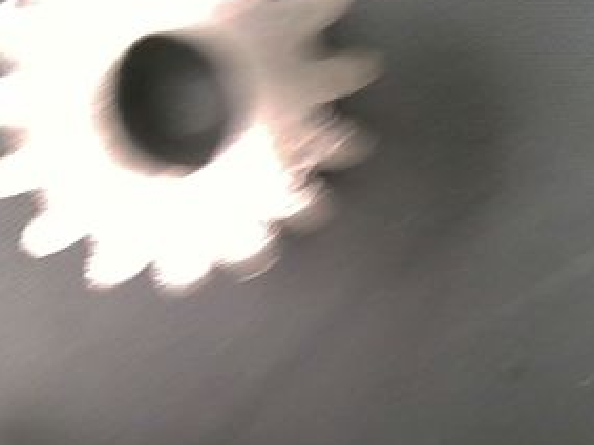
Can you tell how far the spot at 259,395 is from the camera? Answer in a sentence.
In camera coordinates, the spot at 259,395 has a depth of 0.127 metres.
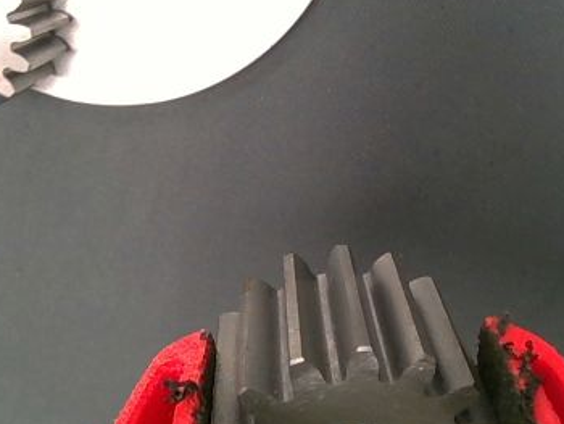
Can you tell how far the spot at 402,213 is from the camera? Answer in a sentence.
In camera coordinates, the spot at 402,213 has a depth of 0.201 metres.
